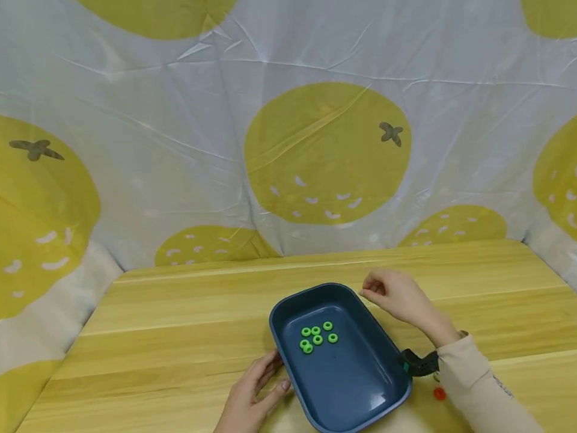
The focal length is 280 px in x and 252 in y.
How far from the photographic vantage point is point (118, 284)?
67.8 centimetres

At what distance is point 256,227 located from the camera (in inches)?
25.87

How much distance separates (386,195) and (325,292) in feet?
0.87

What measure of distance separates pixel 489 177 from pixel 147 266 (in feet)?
2.65

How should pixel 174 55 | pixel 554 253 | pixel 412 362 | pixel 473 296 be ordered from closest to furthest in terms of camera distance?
pixel 412 362
pixel 174 55
pixel 473 296
pixel 554 253

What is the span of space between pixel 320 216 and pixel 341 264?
0.14 m

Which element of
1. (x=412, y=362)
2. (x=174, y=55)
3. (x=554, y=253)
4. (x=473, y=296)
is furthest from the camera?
(x=554, y=253)

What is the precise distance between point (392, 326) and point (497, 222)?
1.389 ft

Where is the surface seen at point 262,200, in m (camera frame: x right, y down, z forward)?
(-0.052, -0.036, 0.597)

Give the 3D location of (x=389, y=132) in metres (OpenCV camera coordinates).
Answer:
(0.189, -0.175, 0.510)

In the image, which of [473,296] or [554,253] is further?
[554,253]

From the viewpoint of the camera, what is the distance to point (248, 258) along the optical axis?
71.7 cm

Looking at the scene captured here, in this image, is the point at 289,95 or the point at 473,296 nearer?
the point at 289,95

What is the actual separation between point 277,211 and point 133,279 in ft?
1.19

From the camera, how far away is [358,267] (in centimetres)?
63.5

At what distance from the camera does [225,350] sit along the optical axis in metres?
0.52

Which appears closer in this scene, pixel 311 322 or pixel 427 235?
pixel 311 322

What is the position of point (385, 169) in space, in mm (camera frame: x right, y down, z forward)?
(198, -108, 561)

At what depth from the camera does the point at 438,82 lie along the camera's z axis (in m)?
0.45

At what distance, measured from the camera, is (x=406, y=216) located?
637mm

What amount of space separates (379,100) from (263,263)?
1.544 feet

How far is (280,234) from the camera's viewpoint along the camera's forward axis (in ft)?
2.18

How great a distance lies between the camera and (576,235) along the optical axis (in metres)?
0.52
